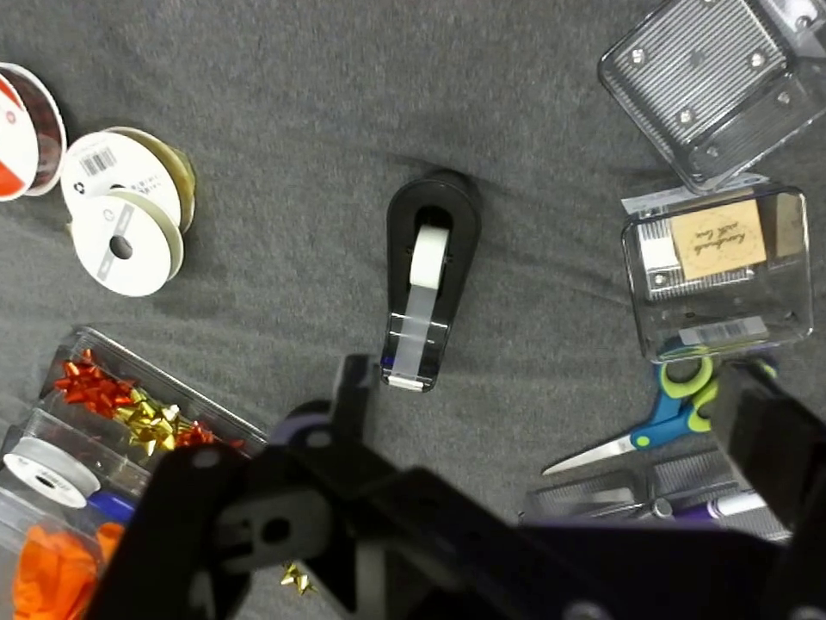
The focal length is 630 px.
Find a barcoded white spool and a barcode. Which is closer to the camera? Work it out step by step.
Barcoded white spool: at (43, 466), depth ≈ 55.4 cm
Barcode: at (742, 328), depth ≈ 40.4 cm
Compare the depths: 40.4 < 55.4
Closer to the camera: barcode
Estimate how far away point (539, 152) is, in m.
0.429
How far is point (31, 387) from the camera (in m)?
0.612
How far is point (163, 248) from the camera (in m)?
0.473
